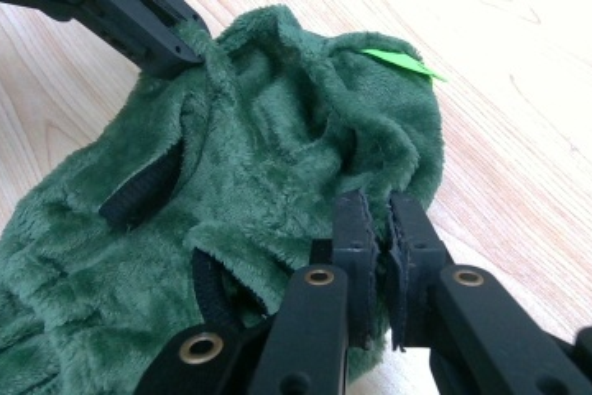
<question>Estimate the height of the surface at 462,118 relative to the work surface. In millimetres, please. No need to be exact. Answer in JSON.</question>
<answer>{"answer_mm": 0}</answer>
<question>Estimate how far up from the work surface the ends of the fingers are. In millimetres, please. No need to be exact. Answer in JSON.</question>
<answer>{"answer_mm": 69}</answer>
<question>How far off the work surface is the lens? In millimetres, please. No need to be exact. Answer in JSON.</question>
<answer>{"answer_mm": 175}</answer>
